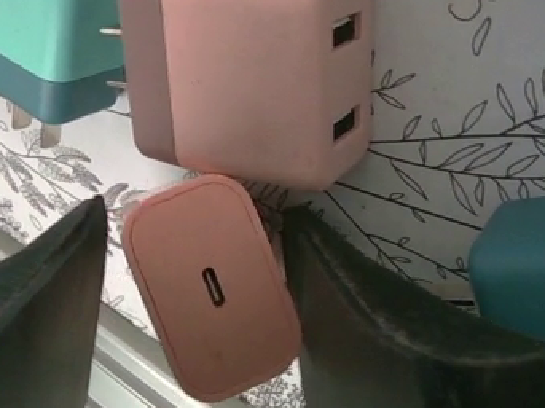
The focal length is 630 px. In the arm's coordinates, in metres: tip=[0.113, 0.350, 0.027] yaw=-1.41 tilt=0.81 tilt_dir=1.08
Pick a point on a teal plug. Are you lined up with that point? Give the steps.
Teal plug: pixel (43, 7)
Where the gripper would land, going straight down: (236, 195)
Gap right in the image ~ -0.035 m
Gap up in the image ~ 0.048 m
Image right, in the arm's axes = (cos(yaw), sin(yaw)) = (cos(-1.41), sin(-1.41)) = (0.160, -0.987)
Image up, in the arm's axes = (-sin(yaw), cos(yaw)) = (0.987, 0.160)
Move = gap right * image right + gap up * image up = -0.035 * (0.160, -0.987) + 0.048 * (0.987, 0.160) = (0.042, 0.042) m
Target = tip + move = (0.113, 0.350) + (0.042, 0.042) = (0.155, 0.392) m
Length of the move = sqrt(0.042**2 + 0.042**2) = 0.059 m
Lined up (within 0.02 m)? 0.059 >= 0.02, so no
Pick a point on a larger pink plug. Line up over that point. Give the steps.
Larger pink plug: pixel (247, 70)
Where the gripper would land, going straight down: (236, 195)
Gap right in the image ~ 0.020 m
Gap up in the image ~ 0.043 m
Image right, in the arm's axes = (cos(yaw), sin(yaw)) = (cos(-1.41), sin(-1.41)) = (0.160, -0.987)
Image up, in the arm's axes = (-sin(yaw), cos(yaw)) = (0.987, 0.160)
Move = gap right * image right + gap up * image up = 0.020 * (0.160, -0.987) + 0.043 * (0.987, 0.160) = (0.046, -0.013) m
Target = tip + move = (0.113, 0.350) + (0.046, -0.013) = (0.159, 0.337) m
Length of the move = sqrt(0.046**2 + (-0.013)**2) = 0.048 m
Lined up already (within 0.02 m)? 0.048 >= 0.02, so no
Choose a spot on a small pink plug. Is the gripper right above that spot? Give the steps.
Small pink plug: pixel (212, 286)
Where the gripper would land, going straight down: (236, 195)
Gap right in the image ~ 0.024 m, ignoring height (the point only appears left of the landing spot because of the viewpoint)
Gap up in the image ~ 0.005 m, ignoring height (the point only appears below the landing spot because of the viewpoint)
Image right, in the arm's axes = (cos(yaw), sin(yaw)) = (cos(-1.41), sin(-1.41)) = (0.160, -0.987)
Image up, in the arm's axes = (-sin(yaw), cos(yaw)) = (0.987, 0.160)
Move = gap right * image right + gap up * image up = 0.024 * (0.160, -0.987) + 0.005 * (0.987, 0.160) = (0.009, -0.023) m
Target = tip + move = (0.113, 0.350) + (0.009, -0.023) = (0.122, 0.327) m
Length of the move = sqrt(0.009**2 + (-0.023)**2) = 0.025 m
Lined up (within 0.02 m)? 0.025 >= 0.02, so no
